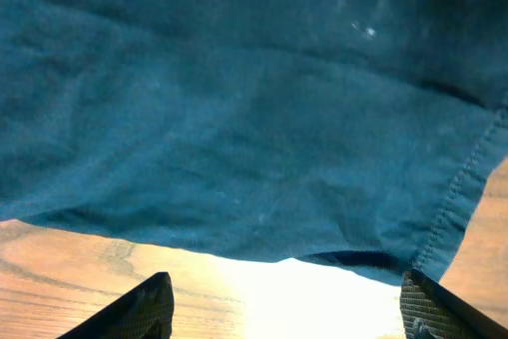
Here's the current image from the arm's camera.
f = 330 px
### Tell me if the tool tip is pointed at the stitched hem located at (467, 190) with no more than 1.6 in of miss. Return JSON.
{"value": false}

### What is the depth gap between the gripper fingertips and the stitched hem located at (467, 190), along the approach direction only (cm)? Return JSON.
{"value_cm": 5.1}

